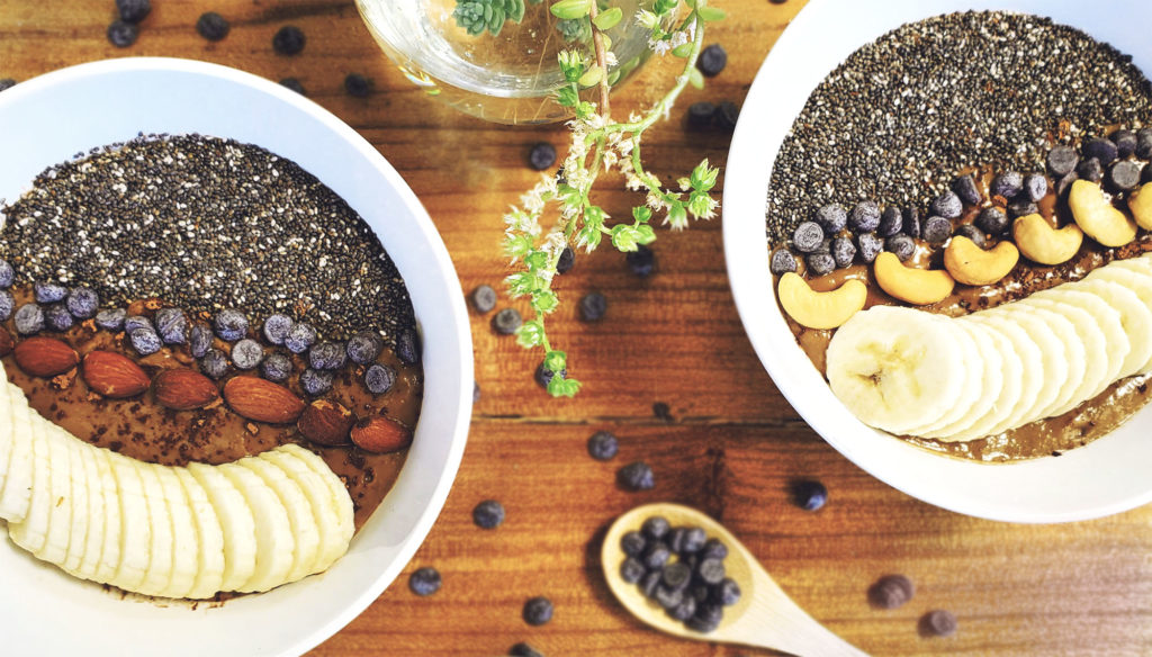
**Question:** Depth of the surface at (1041,360) from the viewer? Reply in plain English.
**Answer:** It's 270 mm away.

**Question:** i need the depth for the banana slice seen at (899,368)
Reply in plain English.
**Answer:** Looks like 273 mm.

**Question:** What is the distance between the banana slice seen at (899,368) and the surface at (858,45), measured point to point? Reply in plain English.
**Answer:** It comes to 91 mm.

